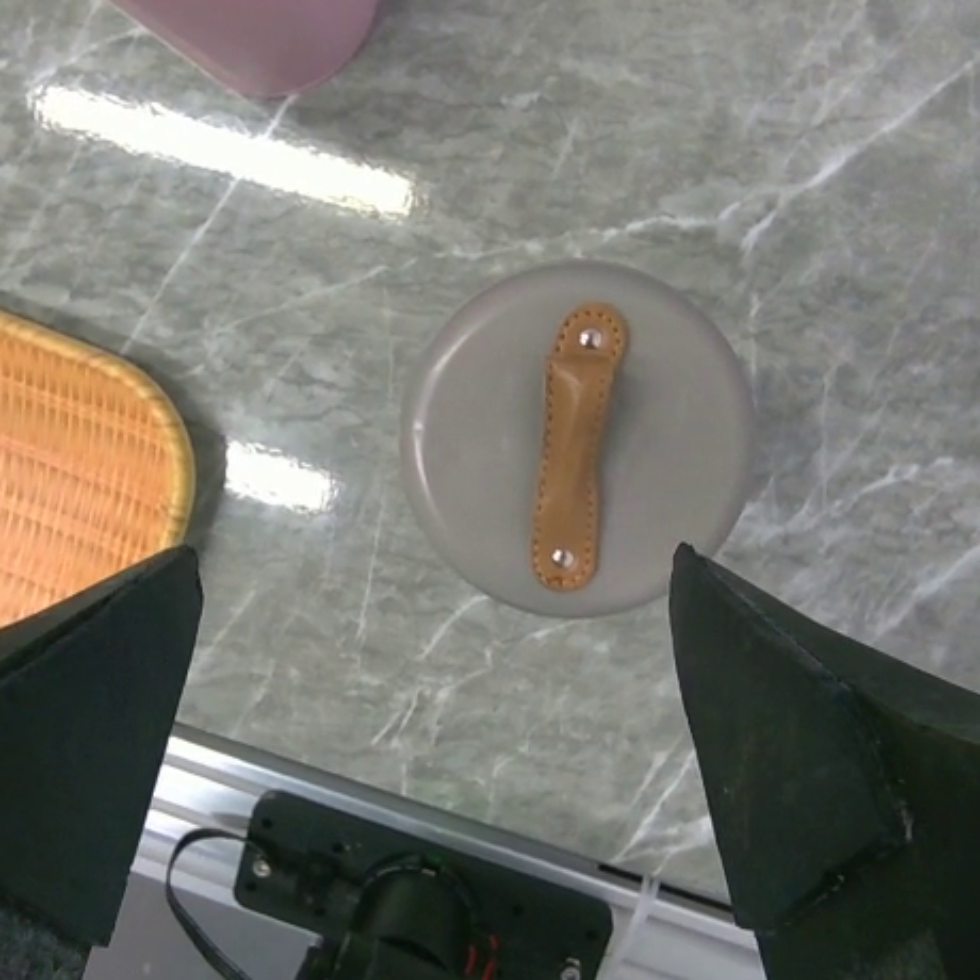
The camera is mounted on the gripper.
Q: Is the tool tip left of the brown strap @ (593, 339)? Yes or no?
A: yes
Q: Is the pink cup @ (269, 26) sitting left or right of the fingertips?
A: For the pink cup @ (269, 26), it's left.
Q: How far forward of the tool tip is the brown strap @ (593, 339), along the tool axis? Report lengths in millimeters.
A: 97 mm from the fingertips.
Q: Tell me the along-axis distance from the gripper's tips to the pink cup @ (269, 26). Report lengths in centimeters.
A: The pink cup @ (269, 26): 25.8 cm.
